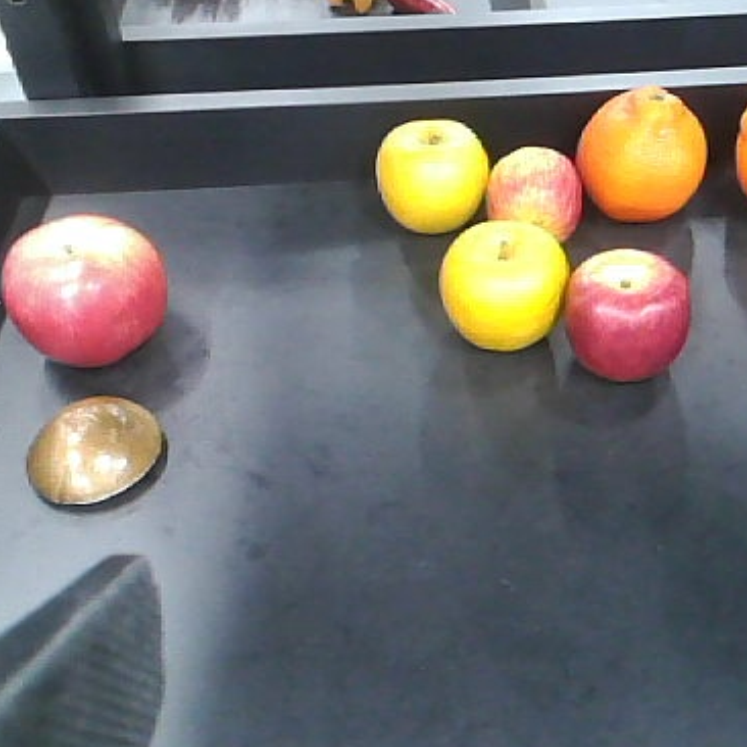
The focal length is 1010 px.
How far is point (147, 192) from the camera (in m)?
0.77
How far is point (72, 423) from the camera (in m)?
0.56
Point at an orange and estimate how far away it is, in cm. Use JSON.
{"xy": [643, 152], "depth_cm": 69.3}
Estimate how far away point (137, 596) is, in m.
0.11
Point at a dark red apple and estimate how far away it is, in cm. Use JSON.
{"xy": [625, 296], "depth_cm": 59.2}
